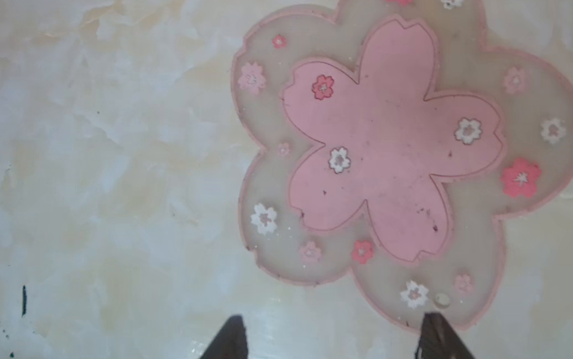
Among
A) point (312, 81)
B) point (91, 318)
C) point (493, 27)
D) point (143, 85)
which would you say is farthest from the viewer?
point (91, 318)

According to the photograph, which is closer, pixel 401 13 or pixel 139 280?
pixel 401 13

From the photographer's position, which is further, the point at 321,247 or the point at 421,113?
the point at 321,247

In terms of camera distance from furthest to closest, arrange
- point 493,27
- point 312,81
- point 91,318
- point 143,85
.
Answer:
point 91,318 > point 143,85 > point 312,81 > point 493,27

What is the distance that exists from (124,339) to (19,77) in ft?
0.499

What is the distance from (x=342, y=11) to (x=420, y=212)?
0.091 meters

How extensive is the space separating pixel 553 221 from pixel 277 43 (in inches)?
5.47

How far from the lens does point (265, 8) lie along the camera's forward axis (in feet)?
0.571

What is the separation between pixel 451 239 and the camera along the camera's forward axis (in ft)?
0.510

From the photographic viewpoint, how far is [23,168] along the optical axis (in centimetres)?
23.8

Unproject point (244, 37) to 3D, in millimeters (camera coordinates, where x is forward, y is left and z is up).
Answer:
(178, 20, 65)

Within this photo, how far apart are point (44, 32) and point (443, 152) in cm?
22.8

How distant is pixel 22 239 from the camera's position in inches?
9.64

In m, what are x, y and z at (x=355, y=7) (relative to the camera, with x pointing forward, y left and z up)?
(0.158, -0.032, 0.074)

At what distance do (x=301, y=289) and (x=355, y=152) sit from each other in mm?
66

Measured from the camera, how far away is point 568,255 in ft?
0.458

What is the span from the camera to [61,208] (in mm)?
231

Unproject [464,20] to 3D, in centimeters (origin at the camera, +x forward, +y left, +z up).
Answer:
(14.2, -7.6, 6.3)

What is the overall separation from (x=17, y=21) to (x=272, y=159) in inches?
6.99

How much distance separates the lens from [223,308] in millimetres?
200

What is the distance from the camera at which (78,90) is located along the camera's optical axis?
0.217 metres

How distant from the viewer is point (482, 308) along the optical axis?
15.5cm
